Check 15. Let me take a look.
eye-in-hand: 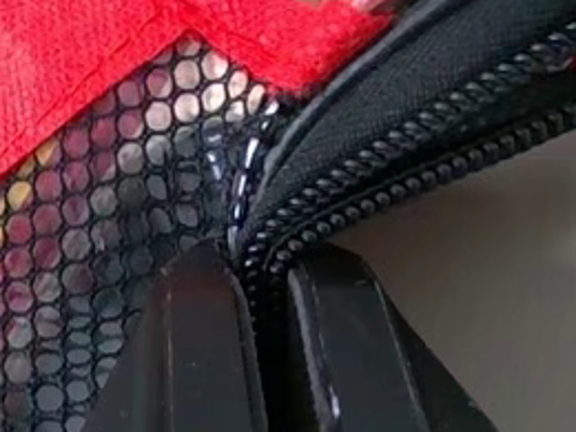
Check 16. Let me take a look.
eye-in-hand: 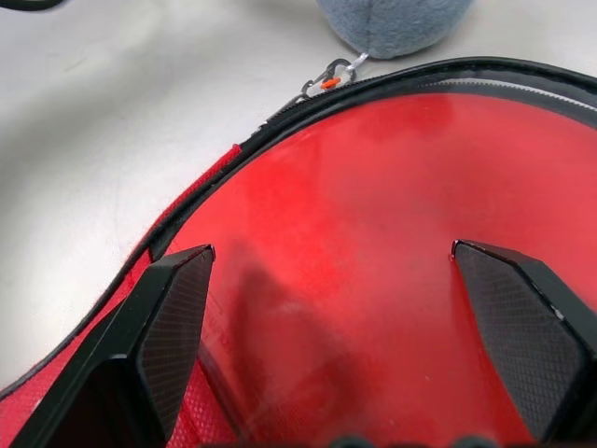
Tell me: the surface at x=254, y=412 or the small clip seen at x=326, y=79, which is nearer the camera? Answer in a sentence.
The surface at x=254, y=412 is closer.
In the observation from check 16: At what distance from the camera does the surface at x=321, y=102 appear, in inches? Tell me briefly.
About 6.0 inches.
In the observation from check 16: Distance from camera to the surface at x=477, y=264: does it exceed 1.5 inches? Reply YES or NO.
YES.
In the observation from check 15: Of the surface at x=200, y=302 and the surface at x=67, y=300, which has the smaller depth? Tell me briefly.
Closer: the surface at x=200, y=302
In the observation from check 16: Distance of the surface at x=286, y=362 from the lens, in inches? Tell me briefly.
Roughly 4.0 inches.
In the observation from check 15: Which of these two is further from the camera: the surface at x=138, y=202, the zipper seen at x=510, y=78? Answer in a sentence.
It's the surface at x=138, y=202.
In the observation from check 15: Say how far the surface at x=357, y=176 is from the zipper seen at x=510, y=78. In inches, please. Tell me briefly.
Somewhere around 0.6 inches.
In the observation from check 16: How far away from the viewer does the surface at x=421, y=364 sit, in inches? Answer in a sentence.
That's 3.7 inches.
